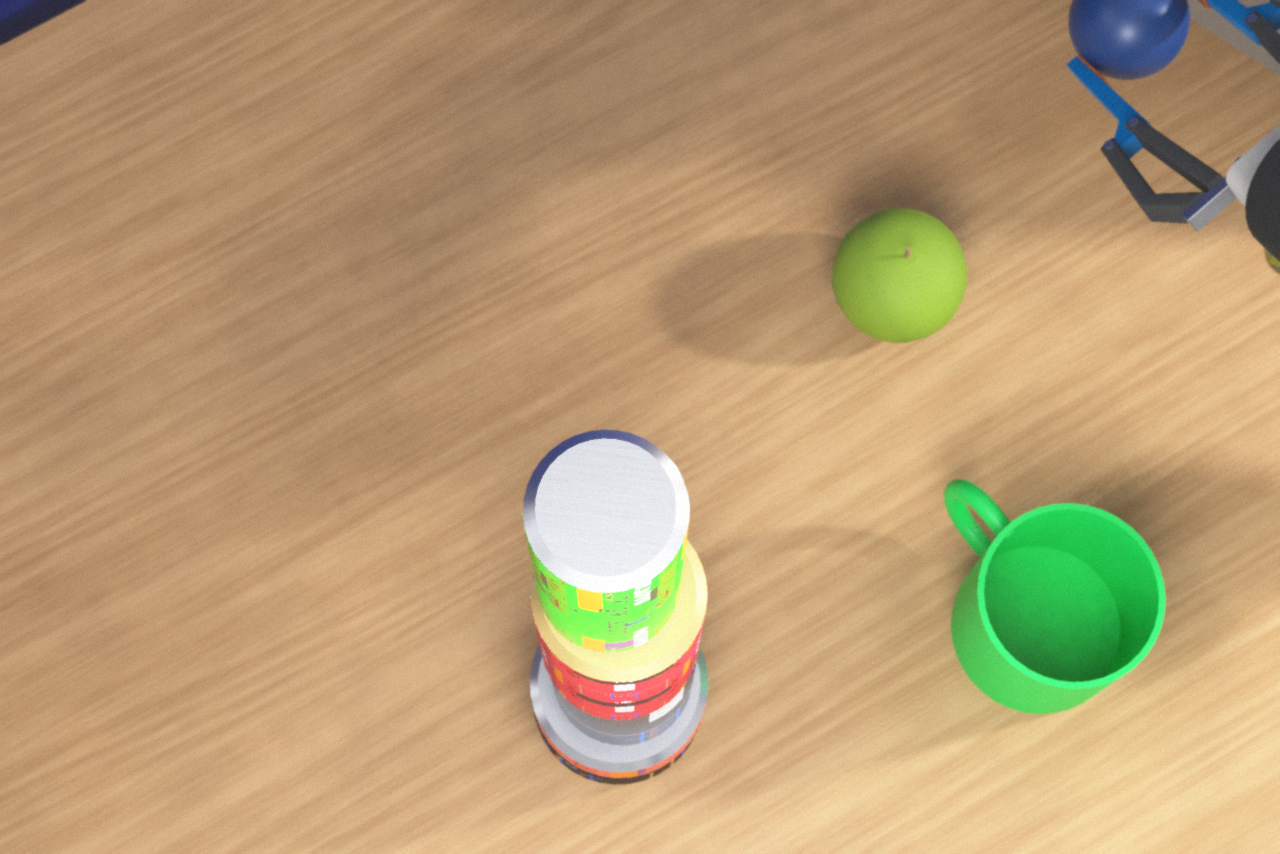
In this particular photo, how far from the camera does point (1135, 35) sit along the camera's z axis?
1.084 meters

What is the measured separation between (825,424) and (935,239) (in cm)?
11.3

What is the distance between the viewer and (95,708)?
1172mm

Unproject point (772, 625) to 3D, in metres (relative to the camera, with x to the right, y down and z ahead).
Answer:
(0.067, 0.101, 1.184)

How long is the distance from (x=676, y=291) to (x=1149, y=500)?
0.878 feet

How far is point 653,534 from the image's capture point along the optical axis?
73.8 centimetres

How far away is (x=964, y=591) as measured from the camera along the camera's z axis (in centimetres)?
114.7

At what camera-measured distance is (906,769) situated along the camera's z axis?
3.828 ft

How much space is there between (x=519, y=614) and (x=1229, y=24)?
0.491 meters

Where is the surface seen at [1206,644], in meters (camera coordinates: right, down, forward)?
(0.287, 0.110, 1.183)

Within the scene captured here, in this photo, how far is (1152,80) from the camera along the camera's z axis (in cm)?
125.9

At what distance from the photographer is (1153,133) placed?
1052mm

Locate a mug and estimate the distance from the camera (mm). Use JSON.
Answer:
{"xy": [1051, 601], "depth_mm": 1184}

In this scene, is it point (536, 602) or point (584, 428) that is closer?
point (536, 602)

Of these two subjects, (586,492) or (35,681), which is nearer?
(586,492)

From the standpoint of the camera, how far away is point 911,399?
3.983ft

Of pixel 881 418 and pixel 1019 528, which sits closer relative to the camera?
pixel 1019 528

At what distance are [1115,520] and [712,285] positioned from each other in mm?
254
